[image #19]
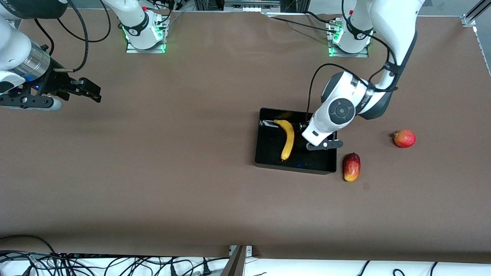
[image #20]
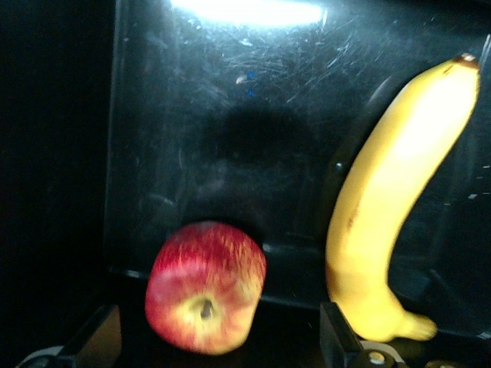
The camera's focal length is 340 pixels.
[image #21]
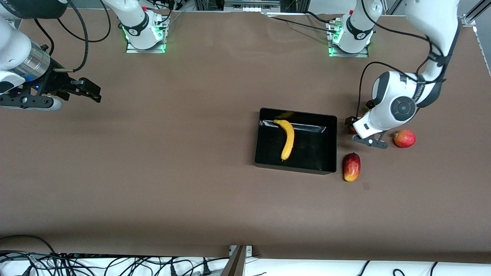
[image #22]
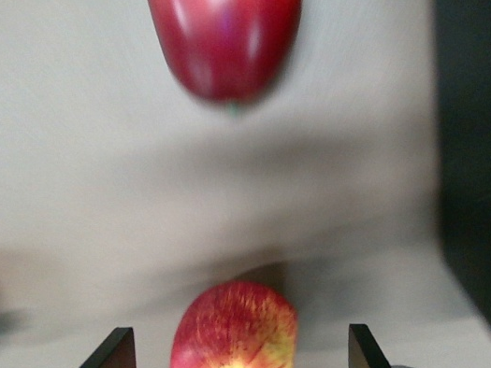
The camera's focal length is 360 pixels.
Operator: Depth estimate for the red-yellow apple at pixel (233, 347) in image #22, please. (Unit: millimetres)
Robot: Roughly 170 millimeters
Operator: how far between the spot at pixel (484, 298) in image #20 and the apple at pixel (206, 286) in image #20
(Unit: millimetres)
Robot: Roughly 209 millimeters
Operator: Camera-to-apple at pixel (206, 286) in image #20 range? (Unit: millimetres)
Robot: Roughly 179 millimeters
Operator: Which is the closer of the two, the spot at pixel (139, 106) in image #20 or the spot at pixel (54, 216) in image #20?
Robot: The spot at pixel (54, 216) in image #20
